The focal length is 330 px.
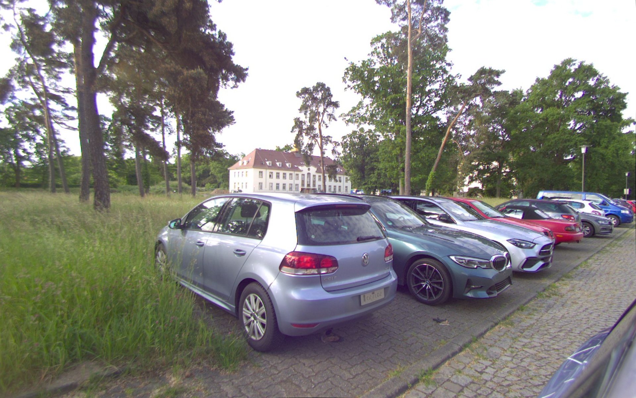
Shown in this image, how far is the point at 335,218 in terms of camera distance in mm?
3527

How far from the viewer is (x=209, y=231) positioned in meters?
4.03

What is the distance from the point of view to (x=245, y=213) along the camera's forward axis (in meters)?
3.72

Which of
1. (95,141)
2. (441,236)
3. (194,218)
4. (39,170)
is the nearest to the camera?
(194,218)

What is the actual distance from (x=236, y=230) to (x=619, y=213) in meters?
24.0

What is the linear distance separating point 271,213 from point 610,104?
73.9 meters

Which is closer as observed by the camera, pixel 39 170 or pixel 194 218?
pixel 194 218

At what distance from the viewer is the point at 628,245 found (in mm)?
10870

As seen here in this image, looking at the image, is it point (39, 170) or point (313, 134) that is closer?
point (313, 134)

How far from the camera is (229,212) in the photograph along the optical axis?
3.88 metres

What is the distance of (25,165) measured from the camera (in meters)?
78.8

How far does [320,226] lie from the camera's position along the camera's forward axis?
3.35 metres

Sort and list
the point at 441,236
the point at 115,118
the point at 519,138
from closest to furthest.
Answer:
the point at 441,236 < the point at 115,118 < the point at 519,138

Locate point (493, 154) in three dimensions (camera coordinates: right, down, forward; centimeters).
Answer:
(2933, -646, 5365)

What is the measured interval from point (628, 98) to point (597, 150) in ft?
36.1

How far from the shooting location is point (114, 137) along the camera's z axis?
10397 mm

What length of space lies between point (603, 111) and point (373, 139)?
42947mm

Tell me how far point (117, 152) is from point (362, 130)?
2066 inches

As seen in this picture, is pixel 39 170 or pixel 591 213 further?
pixel 39 170

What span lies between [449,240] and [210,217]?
10.8 ft

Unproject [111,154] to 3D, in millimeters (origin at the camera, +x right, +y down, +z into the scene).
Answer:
(-28395, -5455, 46120)

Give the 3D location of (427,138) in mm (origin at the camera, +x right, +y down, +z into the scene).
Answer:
(17666, -8499, 50906)

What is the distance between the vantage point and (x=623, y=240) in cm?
1237
